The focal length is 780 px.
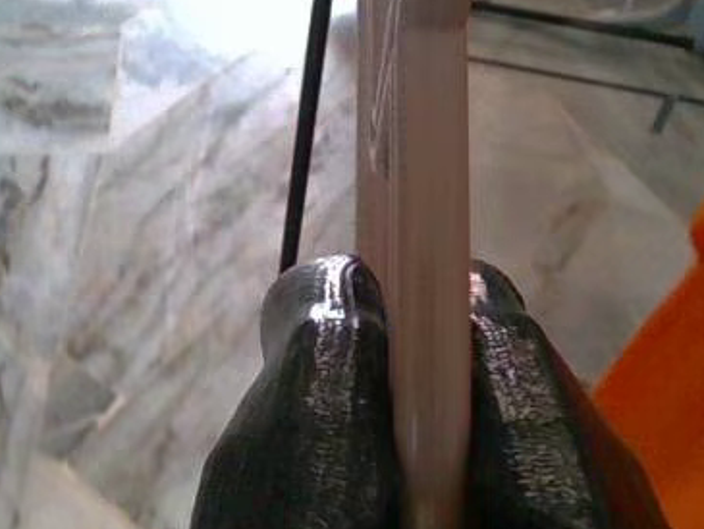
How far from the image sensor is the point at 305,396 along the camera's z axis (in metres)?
0.06

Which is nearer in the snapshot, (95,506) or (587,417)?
(587,417)

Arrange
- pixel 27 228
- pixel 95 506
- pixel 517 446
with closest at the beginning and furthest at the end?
pixel 517 446 < pixel 95 506 < pixel 27 228

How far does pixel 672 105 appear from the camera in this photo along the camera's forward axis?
124.7 cm

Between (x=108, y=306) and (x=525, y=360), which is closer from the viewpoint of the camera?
(x=525, y=360)

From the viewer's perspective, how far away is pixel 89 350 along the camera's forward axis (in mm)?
928

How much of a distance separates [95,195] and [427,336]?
107.8 centimetres

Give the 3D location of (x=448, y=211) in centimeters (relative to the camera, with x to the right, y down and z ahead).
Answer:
(0.8, -0.4, 6.6)

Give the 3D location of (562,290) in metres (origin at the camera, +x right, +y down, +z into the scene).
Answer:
(0.273, 0.034, 1.040)

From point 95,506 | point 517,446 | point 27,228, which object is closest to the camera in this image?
point 517,446

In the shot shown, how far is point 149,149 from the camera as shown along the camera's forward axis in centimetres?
113.7

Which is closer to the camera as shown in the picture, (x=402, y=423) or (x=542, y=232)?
(x=402, y=423)

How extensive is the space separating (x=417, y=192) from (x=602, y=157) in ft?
3.97

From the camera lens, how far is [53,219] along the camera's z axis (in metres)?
1.04

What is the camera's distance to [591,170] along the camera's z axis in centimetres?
118.6

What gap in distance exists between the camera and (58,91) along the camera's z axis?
47.18 inches

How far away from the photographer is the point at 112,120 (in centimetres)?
116.7

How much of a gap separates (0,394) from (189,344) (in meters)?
0.22

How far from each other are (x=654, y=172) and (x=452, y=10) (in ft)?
4.00

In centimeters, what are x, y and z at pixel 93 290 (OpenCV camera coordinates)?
(-32.7, 3.3, 98.0)

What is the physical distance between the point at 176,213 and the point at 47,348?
255 millimetres

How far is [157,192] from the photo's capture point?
108.8cm
